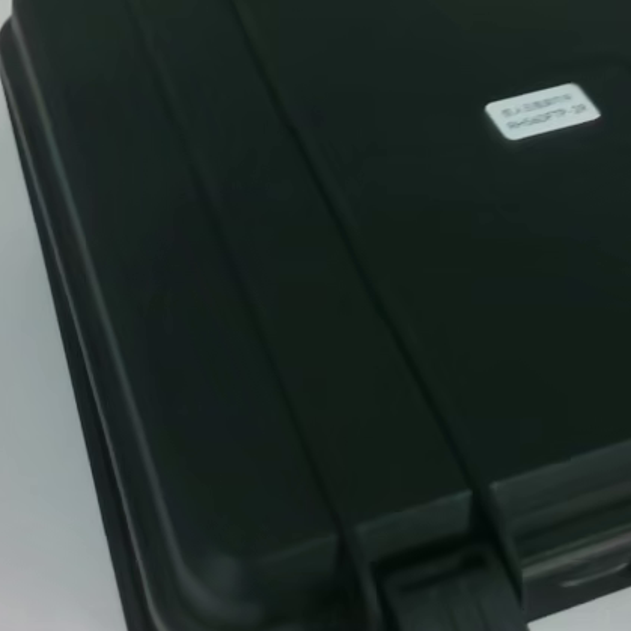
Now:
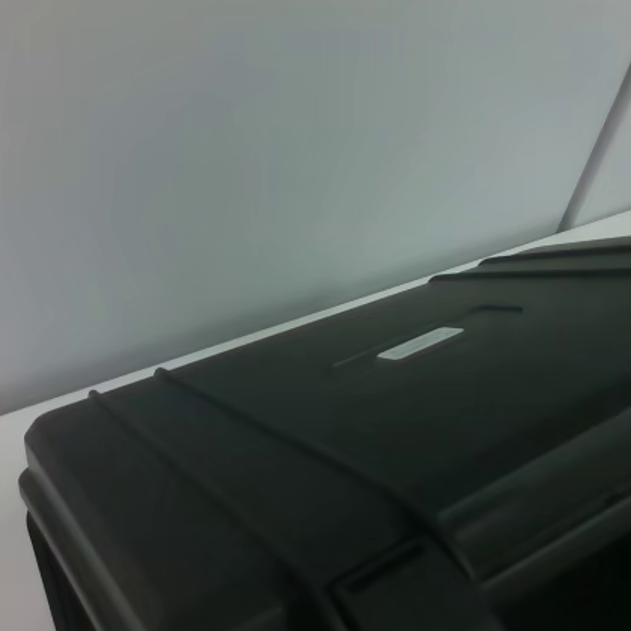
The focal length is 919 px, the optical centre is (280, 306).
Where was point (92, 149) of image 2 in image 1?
out of view
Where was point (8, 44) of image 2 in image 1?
out of view
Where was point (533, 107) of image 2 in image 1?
out of view
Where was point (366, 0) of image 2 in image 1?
out of view
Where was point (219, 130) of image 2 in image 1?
out of view
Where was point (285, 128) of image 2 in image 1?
out of view
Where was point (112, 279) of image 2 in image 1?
out of view
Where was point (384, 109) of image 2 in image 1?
out of view
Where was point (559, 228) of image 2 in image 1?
out of view
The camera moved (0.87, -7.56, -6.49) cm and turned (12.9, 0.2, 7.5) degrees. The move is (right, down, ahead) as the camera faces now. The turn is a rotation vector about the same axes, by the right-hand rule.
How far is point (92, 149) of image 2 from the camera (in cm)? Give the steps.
Match in image 1: out of view, so can't triangulate
Depth by eye ~ 37.8 cm
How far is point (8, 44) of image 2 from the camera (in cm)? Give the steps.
Match in image 1: out of view, so can't triangulate
Depth by eye ~ 32.8 cm
